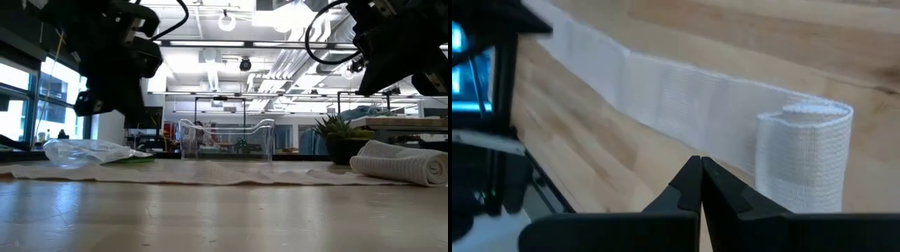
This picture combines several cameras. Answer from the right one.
**Question:** Can you tell how far the strip @ column 661, row 91 is from the camera?
**Answer:** 25.3 centimetres.

**Question:** what's the in-plane offset to the strip @ column 661, row 91 from the tool tip's line
**Answer:** 3.1 centimetres to the left; 0.4 centimetres up.

**Question:** Need the left-right offset of the roll @ column 805, row 161 wrt the fingertips.
**Answer:** 8.0 centimetres to the right.

**Question:** What is the remaining forward travel for the fingers to reach the roll @ column 805, row 161?
**Answer:** 4.7 centimetres.

